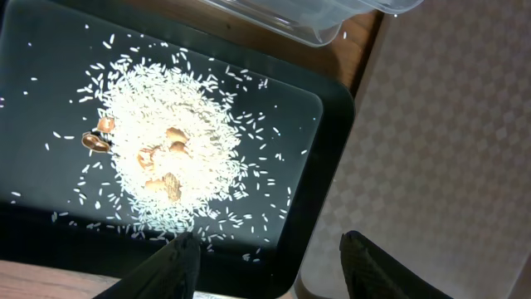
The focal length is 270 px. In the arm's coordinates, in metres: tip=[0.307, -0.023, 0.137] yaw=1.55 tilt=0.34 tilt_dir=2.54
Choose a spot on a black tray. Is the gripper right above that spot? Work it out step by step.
Black tray: at (304, 103)
Spot straight below the gripper: (235, 161)
Offset right in the image ~ 0.061 m
Offset up in the image ~ 0.050 m
Image right, in the arm's axes = (cos(yaw), sin(yaw)) = (cos(1.55), sin(1.55)) = (0.021, 1.000)
Image up, in the arm's axes = (-sin(yaw), cos(yaw)) = (-1.000, 0.021)
Move = offset right * image right + offset up * image up = 0.061 * (0.021, 1.000) + 0.050 * (-1.000, 0.021) = (-0.049, 0.062) m
Target = tip + move = (0.307, -0.023) + (-0.049, 0.062) = (0.258, 0.039) m
Distance to move = sqrt((-0.049)**2 + 0.062**2) = 0.079 m
Lined up (within 0.02 m)? 0.079 >= 0.02, so no
